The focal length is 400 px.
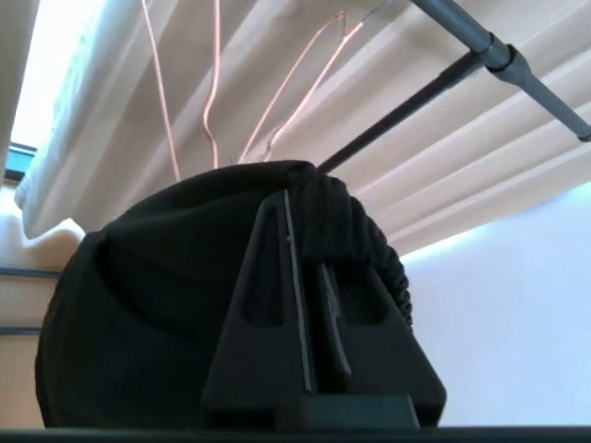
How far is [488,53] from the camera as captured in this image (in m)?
0.47

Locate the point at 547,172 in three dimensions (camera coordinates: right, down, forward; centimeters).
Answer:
(74.6, -14.5, 125.6)

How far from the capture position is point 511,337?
1384 millimetres

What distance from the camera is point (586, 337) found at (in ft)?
4.04

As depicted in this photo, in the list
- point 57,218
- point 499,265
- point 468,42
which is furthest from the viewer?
point 499,265

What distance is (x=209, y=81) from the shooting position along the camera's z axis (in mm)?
733

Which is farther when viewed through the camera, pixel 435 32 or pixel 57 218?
pixel 57 218

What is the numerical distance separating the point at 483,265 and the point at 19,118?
147.8cm

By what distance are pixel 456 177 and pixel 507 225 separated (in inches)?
15.90

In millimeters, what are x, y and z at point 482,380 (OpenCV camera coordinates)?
(634, 546, 1429)

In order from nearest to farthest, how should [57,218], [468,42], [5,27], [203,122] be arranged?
[468,42], [5,27], [203,122], [57,218]

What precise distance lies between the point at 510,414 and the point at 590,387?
251 millimetres

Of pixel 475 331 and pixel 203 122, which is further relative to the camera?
pixel 475 331

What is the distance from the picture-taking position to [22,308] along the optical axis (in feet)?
3.62

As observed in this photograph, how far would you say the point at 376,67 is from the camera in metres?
0.82

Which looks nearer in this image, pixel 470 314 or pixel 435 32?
pixel 435 32

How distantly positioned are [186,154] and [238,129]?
17.9 cm

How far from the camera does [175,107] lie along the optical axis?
0.77 metres

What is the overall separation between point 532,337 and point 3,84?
5.096ft

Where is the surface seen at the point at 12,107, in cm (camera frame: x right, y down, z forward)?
(-52.1, -21.0, 71.1)

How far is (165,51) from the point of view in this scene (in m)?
0.70

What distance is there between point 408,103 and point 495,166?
2.453ft

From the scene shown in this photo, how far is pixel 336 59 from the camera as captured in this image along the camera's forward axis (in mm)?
728
